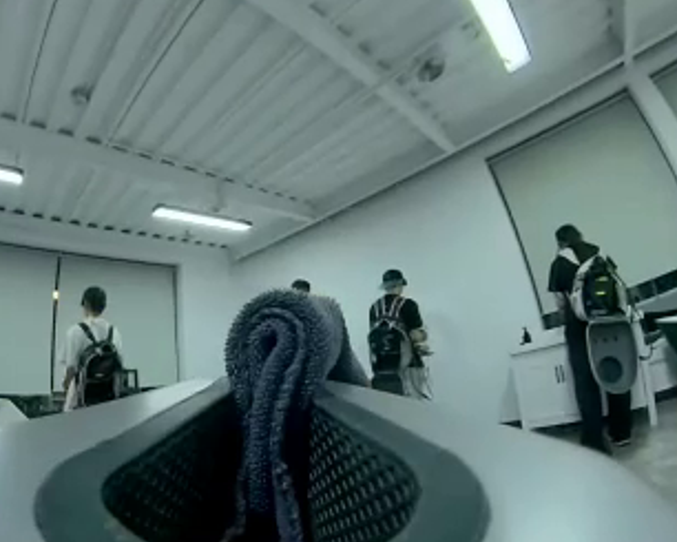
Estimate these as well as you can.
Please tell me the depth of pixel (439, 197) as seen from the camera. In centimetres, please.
365.4 cm
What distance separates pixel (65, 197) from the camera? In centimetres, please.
286.6 cm
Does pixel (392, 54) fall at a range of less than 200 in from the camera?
Yep
